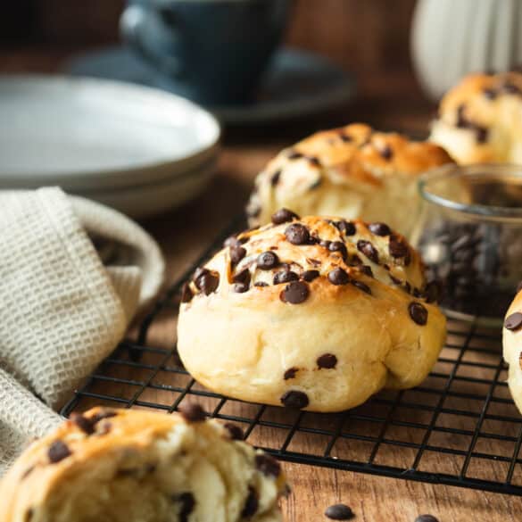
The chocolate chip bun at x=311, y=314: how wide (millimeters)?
That'd be about 90 mm.
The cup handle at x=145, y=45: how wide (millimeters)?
That'd be about 27 mm.
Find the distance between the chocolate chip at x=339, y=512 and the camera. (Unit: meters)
I'd estimate 0.446 m.
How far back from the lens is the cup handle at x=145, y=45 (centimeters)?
Approximately 80.2 cm.
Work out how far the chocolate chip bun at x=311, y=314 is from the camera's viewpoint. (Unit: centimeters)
Maybe 47.8 cm.
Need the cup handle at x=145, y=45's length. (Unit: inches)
About 1.9 in, I think.
